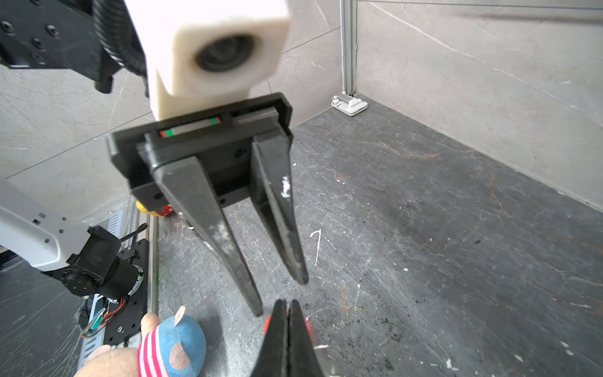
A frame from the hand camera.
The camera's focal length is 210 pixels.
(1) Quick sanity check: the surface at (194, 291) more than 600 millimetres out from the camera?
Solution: No.
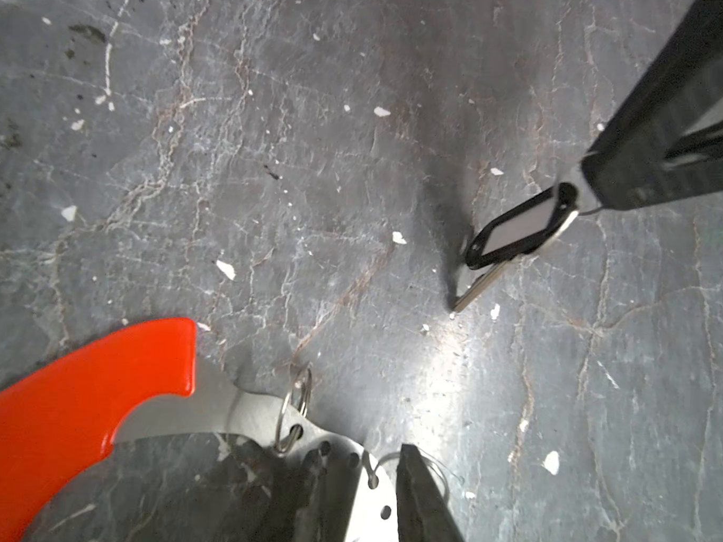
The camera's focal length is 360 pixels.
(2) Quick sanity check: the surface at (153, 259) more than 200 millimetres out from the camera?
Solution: No.
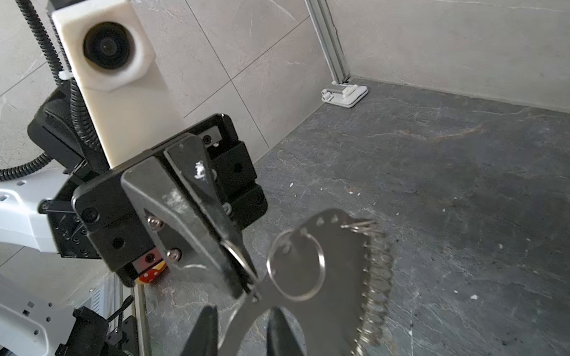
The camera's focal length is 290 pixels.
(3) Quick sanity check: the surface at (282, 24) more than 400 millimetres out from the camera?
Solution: Yes.
